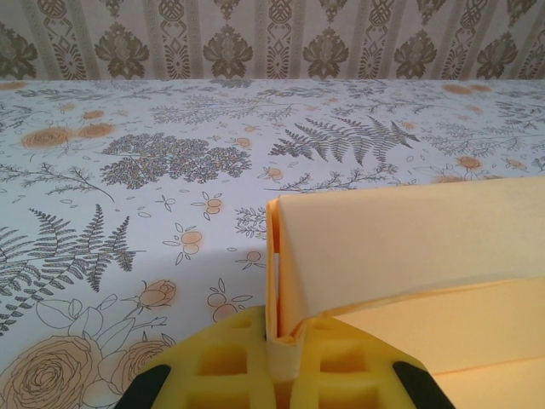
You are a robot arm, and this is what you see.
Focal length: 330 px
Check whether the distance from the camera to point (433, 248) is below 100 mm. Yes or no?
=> yes
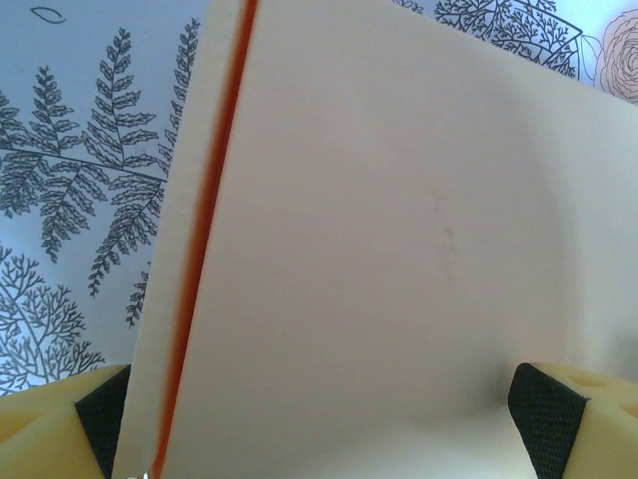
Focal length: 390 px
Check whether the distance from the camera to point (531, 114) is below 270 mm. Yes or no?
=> yes
